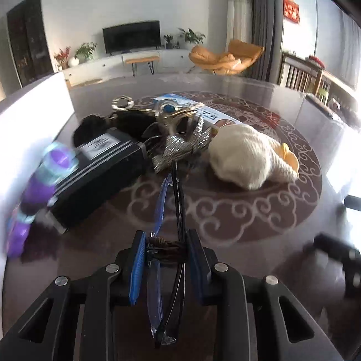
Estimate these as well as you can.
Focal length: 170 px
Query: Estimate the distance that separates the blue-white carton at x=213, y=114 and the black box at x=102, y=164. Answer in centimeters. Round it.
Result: 18 cm.
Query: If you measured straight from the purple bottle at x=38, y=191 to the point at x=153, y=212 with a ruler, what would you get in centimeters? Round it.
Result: 11 cm.
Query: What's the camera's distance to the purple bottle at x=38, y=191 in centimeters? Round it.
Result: 10 cm.
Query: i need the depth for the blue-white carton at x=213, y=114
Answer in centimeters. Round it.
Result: 24 cm.
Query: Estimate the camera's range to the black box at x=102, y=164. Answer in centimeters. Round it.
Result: 15 cm.
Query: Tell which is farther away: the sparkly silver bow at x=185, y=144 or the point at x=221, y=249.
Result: The sparkly silver bow at x=185, y=144.
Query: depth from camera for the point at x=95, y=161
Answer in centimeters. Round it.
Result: 15 cm.
